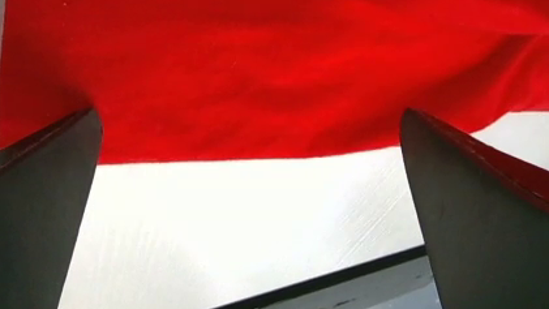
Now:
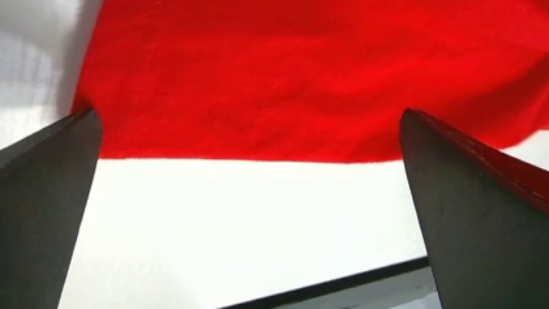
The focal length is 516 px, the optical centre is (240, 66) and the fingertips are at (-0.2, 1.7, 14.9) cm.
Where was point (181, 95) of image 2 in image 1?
[112, 96]
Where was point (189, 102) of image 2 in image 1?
[122, 103]
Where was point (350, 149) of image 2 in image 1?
[306, 143]
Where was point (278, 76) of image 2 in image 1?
[216, 73]
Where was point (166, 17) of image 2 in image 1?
[77, 20]
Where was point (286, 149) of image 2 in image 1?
[237, 147]
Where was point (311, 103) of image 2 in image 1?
[256, 99]
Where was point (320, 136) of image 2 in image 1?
[272, 132]
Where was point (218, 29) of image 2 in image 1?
[136, 25]
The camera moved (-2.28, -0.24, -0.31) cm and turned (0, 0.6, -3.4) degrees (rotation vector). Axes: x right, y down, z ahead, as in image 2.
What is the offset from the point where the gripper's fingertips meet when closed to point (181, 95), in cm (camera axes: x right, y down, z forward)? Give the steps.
Match in image 1: (112, 96)
Lens distortion: small
Without the rotation = (112, 96) rotated by (0, -0.6, 3.4) degrees = (105, 88)
Shift in x = 105 - 181 = -76 px
Pixels from centre = 105 - 240 = -135 px
Depth = (focal length · move right - pixels from centre · move ahead) / shift = (516 · (-2.28) - (-135) · (-0.31)) / (-76) = (-1176.48 - 41.85) / (-76) = -1218.33 / (-76) = 16.0 cm
Right of the camera = (x - centre x) · depth / focal length = (181 - 240) · 16.0 / 516 = -1.8 cm
Down from the camera = (y - centre y) · depth / focal length = (95 - 66) · 16.0 / 516 = 0.9 cm
Offset = (right, down, depth) - fingertips = (-1.8, 0.9, 16.0) - (-0.2, 1.7, 14.9) = (-1.6, -0.8, 1.1) cm
Between the fingers? maybe
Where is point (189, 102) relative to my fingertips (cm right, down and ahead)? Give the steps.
Match in image 1: (122, 103)
Lens distortion: small
Without the rotation = (122, 103) rotated by (0, -0.6, 3.4) degrees = (114, 96)
Shift in x = 114 - 189 = -75 px
Pixels from centre = 114 - 240 = -126 px
Depth = (focal length · move right - pixels from centre · move ahead) / shift = (516 · (-2.28) - (-126) · (-0.31)) / (-75) = (-1176.48 - 39.06) / (-75) = -1215.54 / (-75) = 16.2 cm
Right of the camera = (x - centre x) · depth / focal length = (189 - 240) · 16.2 / 516 = -1.6 cm
Down from the camera = (y - centre y) · depth / focal length = (102 - 66) · 16.2 / 516 = 1.1 cm
Offset = (right, down, depth) - fingertips = (-1.6, 1.1, 16.2) - (-0.2, 1.7, 14.9) = (-1.4, -0.6, 1.3) cm
Between the fingers? maybe
